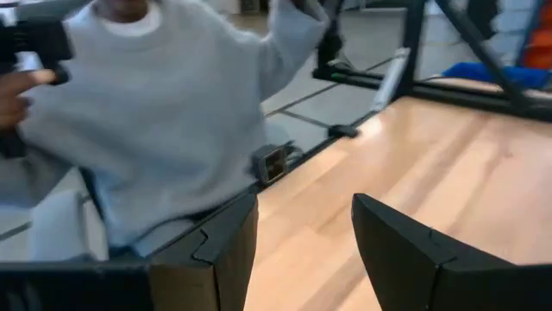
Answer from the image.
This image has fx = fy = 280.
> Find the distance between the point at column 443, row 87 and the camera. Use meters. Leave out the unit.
0.647
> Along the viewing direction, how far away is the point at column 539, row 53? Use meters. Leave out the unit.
2.113
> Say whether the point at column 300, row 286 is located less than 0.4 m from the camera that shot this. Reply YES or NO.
YES.
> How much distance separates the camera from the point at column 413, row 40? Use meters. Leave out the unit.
0.599
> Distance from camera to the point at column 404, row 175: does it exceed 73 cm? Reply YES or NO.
NO.
